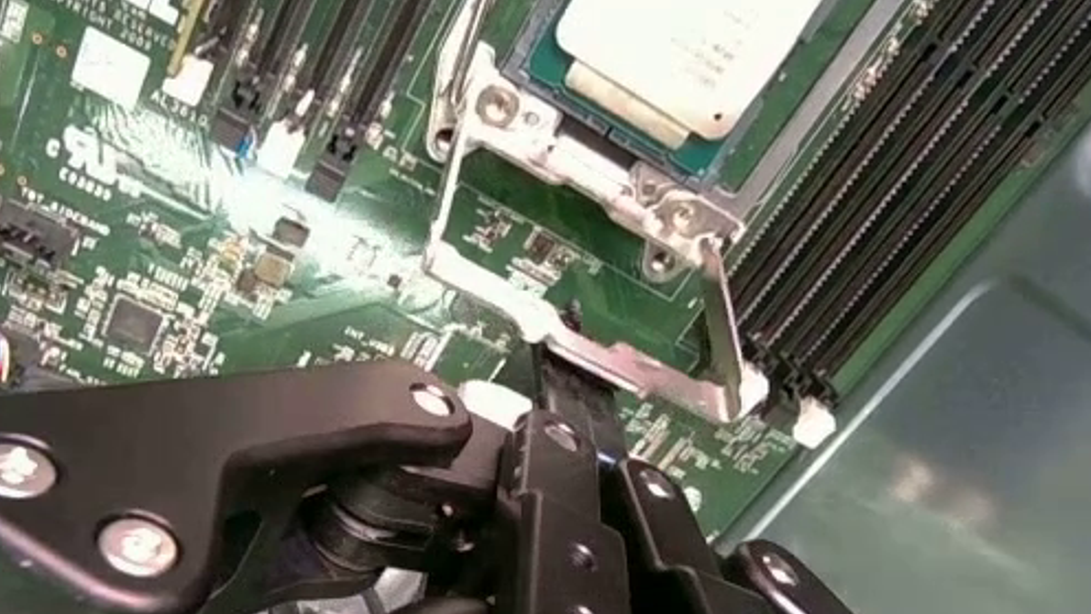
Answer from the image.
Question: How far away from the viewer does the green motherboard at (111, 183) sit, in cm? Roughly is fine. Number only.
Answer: 19

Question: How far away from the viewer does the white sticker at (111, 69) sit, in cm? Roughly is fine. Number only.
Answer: 18

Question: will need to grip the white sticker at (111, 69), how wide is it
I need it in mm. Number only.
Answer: 14

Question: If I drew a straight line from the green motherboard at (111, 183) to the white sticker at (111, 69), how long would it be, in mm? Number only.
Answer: 24

